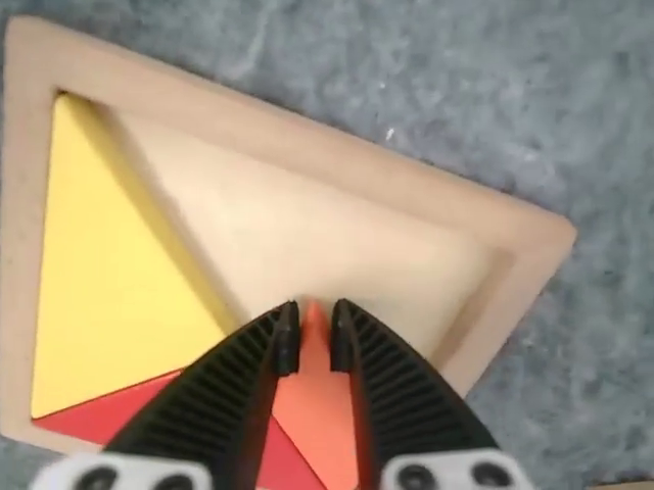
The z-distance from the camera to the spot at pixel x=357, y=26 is 4 in.
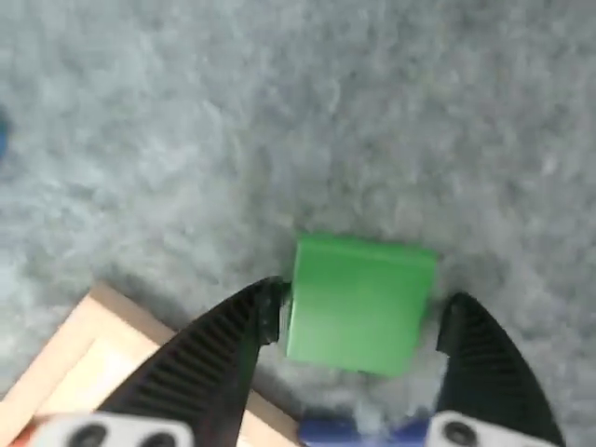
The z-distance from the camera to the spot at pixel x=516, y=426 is 3 in.
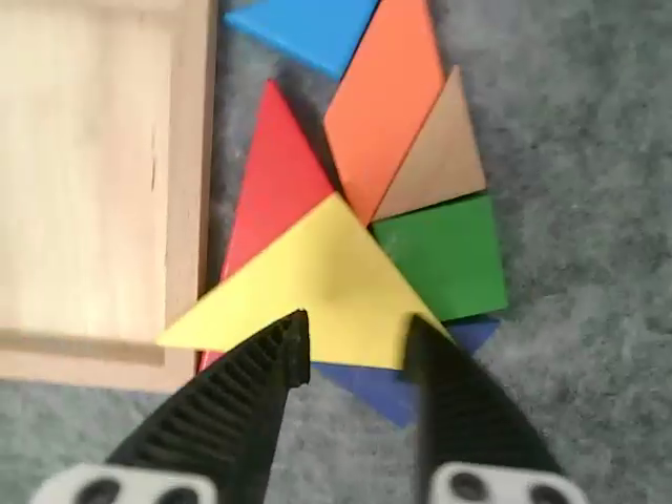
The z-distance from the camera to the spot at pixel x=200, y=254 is 6 in.
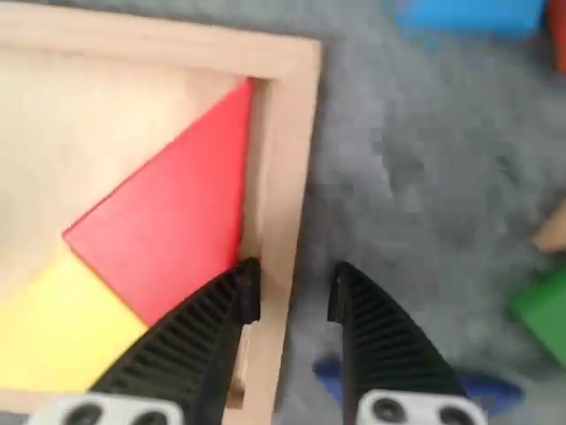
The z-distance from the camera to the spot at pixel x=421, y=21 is 4 in.
